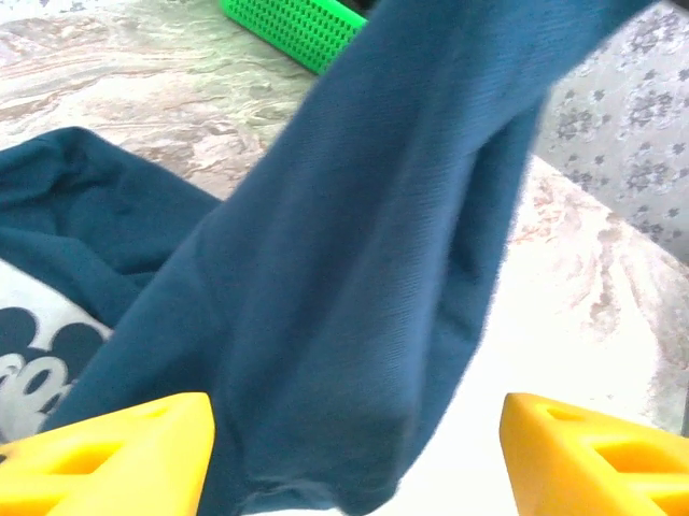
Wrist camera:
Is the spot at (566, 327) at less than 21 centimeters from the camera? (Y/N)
N
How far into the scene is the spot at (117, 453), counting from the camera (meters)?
0.066
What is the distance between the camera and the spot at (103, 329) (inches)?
8.9
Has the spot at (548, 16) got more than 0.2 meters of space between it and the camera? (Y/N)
N
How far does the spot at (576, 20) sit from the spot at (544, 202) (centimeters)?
47.4
